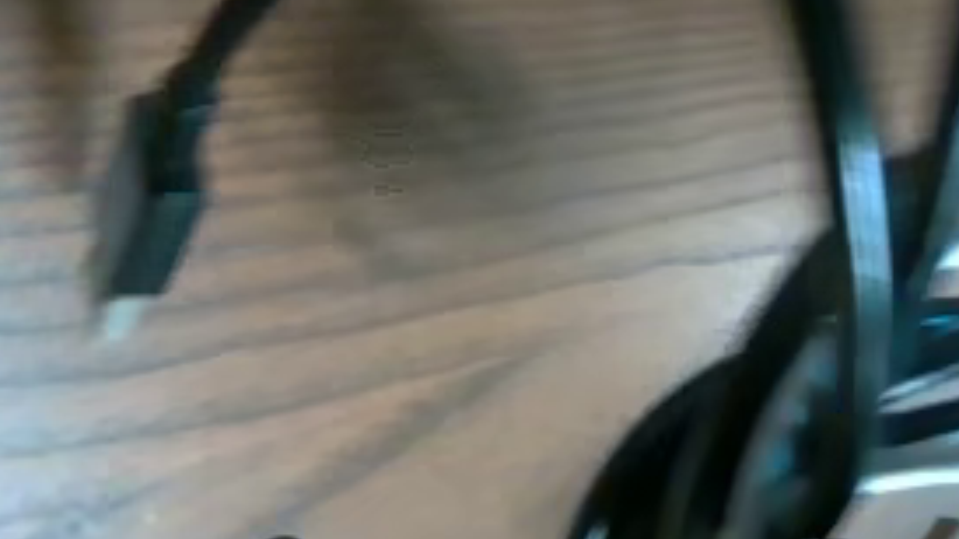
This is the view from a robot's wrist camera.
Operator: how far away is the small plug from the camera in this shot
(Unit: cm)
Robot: 16.3 cm
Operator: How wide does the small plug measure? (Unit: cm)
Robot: 1.3 cm
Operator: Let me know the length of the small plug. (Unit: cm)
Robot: 3.4 cm
